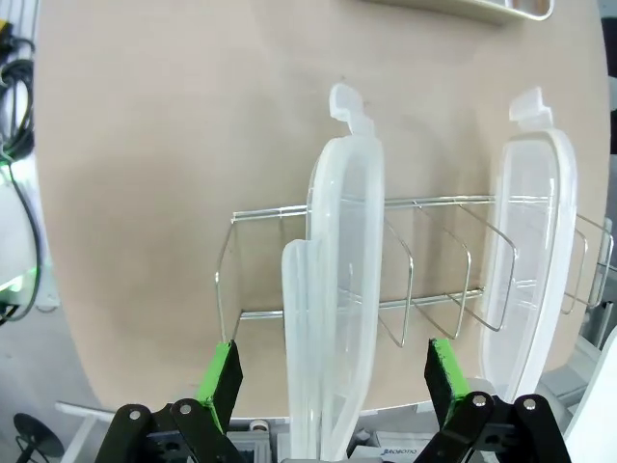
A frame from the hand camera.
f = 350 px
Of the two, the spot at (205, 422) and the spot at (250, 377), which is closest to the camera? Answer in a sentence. The spot at (205, 422) is nearer.
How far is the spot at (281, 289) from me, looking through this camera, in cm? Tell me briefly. 29.4 cm from the camera.
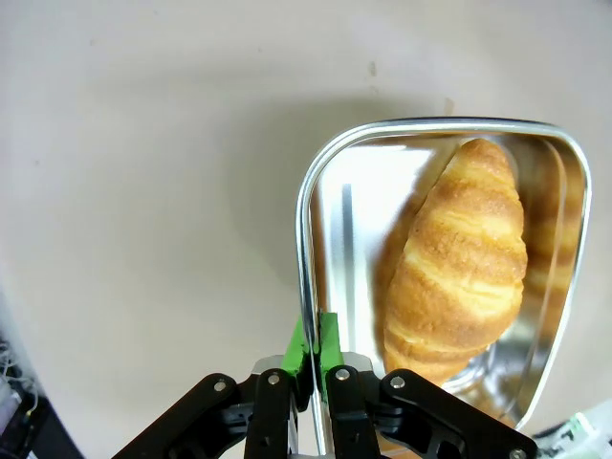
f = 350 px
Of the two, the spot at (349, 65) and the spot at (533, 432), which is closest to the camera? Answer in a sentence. The spot at (349, 65) is nearer.
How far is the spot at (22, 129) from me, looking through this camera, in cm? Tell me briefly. 18.7 cm from the camera.
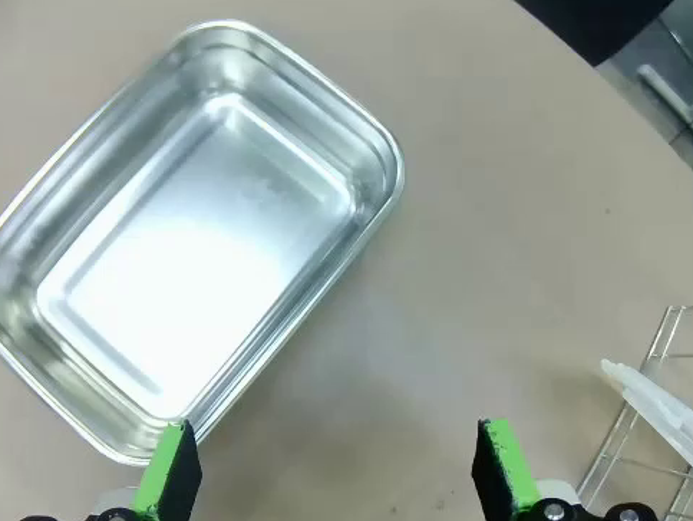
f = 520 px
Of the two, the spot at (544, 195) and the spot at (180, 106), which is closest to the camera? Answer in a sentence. The spot at (180, 106) is nearer.
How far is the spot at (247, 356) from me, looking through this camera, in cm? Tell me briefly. 24.4 cm from the camera.
